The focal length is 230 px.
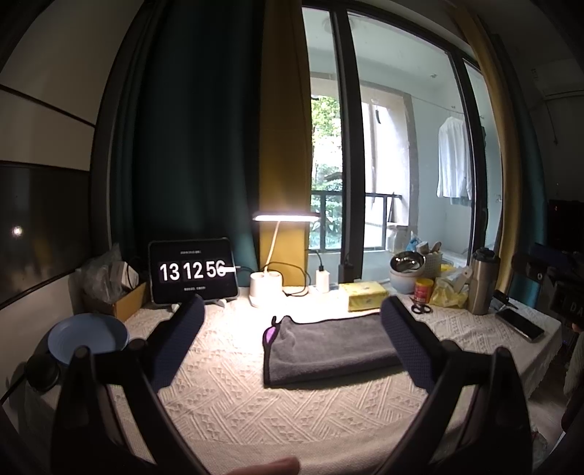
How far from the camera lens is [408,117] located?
2121mm

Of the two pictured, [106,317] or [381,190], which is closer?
[106,317]

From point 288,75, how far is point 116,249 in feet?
2.202

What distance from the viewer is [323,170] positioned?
247.2cm

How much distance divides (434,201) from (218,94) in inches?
102.26

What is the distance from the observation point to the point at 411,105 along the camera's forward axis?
6.840ft

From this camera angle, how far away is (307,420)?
0.743ft

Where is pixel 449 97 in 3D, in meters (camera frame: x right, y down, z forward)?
(2.022, -1.749, 1.870)

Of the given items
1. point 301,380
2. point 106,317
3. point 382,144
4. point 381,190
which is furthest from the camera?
point 381,190

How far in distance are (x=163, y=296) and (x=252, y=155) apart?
0.455 meters

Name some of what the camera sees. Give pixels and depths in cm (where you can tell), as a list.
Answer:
- dark grey towel (329, 351): 37.6 cm
- tablet clock (193, 270): 58.0 cm
- cream knitted tablecloth (237, 402): 25.4 cm
- blue bowl (88, 336)
- phone (522, 323)
- steel flask (481, 281)

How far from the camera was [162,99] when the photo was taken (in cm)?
50.9

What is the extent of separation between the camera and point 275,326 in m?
0.479

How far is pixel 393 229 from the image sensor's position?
2.394 metres

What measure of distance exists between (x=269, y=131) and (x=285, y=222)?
260 mm

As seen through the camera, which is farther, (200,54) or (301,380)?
(200,54)

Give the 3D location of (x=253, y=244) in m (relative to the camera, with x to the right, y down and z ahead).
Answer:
(-0.108, 0.025, 0.665)

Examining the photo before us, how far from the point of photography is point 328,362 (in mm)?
324
